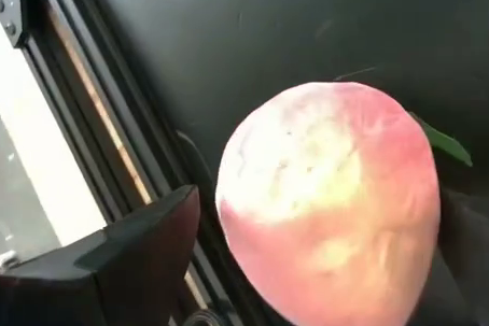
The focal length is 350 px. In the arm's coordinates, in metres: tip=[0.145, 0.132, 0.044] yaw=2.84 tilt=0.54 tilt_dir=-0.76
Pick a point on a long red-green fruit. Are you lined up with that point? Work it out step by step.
Long red-green fruit: at (327, 186)
Going straight down, the gripper lands at: (316, 200)
Error right in the picture ≈ 0.012 m
Error up in the picture ≈ 0.010 m
Picture right, in the arm's axes = (cos(yaw), sin(yaw)) = (cos(2.84), sin(2.84)) = (-0.955, 0.297)
Picture up, in the arm's axes = (-sin(yaw), cos(yaw)) = (-0.297, -0.955)
Move = error right × picture right + error up × picture up = 0.012 × (-0.955, 0.297) + 0.010 × (-0.297, -0.955) = (-0.014, -0.006) m
Target = tip + move = (0.145, 0.132) + (-0.014, -0.006) = (0.131, 0.126) m
Length of the move = √((-0.014)² + (-0.006)²) = 0.015 m
Lined up (within 0.02 m)? 0.015 < 0.02, so yes
